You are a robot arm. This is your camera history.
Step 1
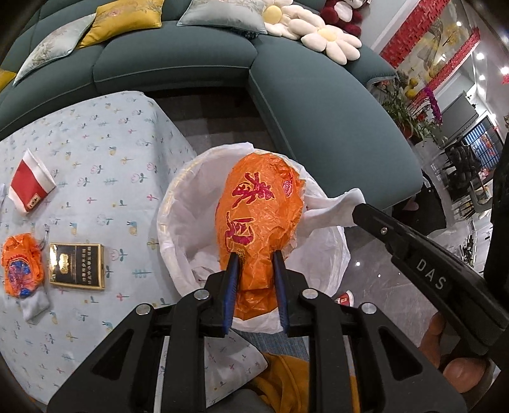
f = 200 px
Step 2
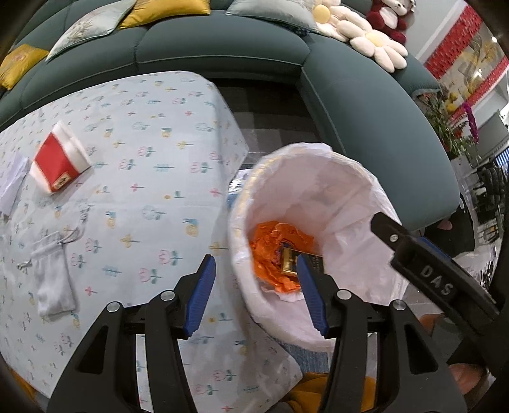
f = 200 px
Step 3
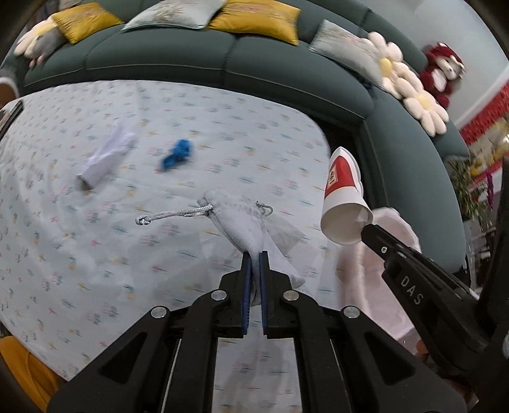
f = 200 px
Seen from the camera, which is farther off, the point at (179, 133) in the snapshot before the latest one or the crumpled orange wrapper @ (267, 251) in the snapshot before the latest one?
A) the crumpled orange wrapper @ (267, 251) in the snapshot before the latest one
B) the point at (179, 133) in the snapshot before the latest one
A)
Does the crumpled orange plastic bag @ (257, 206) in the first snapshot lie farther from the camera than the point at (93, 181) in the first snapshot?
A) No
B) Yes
A)
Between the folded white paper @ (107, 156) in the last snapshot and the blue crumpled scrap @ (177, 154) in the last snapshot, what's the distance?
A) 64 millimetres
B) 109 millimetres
B)
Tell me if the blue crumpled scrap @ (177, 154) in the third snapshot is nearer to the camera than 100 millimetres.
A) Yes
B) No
B)
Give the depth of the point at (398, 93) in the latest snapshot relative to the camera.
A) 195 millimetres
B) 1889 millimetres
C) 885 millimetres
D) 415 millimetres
C)
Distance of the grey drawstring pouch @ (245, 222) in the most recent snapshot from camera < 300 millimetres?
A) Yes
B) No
A)
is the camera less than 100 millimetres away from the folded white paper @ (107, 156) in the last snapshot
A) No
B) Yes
A)
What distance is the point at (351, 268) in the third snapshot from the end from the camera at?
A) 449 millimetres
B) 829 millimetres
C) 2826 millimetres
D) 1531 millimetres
B)
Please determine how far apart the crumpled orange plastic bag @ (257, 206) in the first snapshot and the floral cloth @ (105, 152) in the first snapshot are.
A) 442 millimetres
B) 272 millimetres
B)
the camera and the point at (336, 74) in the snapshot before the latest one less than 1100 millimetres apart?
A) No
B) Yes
B)
